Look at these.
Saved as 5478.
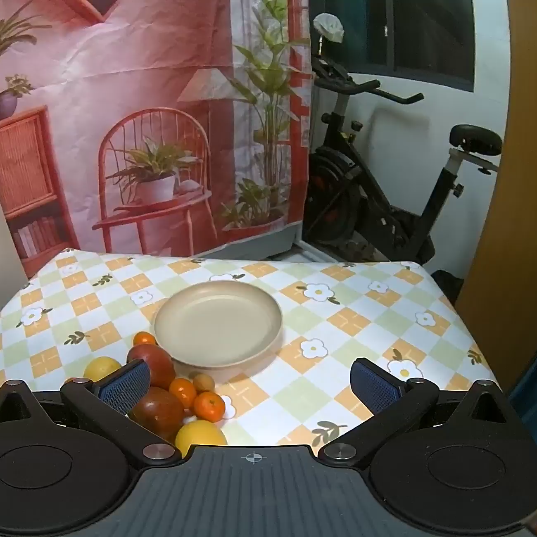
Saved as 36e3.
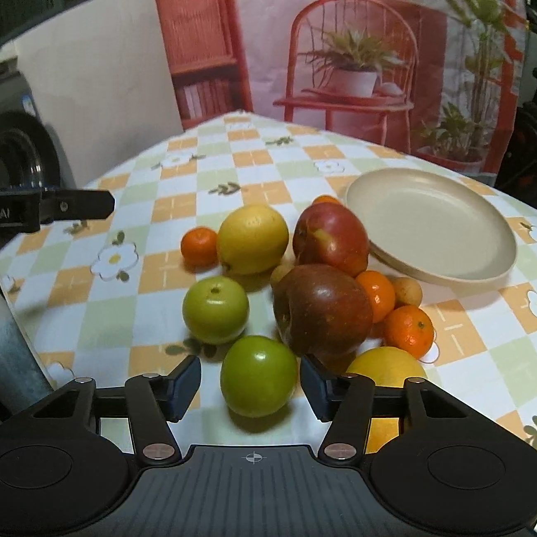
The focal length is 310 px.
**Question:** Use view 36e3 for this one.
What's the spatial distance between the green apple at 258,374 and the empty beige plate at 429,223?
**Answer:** About 0.258 m apart.

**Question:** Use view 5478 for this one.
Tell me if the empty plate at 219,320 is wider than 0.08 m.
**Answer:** yes

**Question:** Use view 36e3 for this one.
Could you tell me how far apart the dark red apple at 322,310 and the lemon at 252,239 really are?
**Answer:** The distance is about 0.089 m.

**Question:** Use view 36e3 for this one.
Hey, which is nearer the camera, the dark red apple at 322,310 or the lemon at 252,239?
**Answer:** The dark red apple is nearer the lens.

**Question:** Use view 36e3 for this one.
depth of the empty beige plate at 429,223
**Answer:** That's 0.289 m.

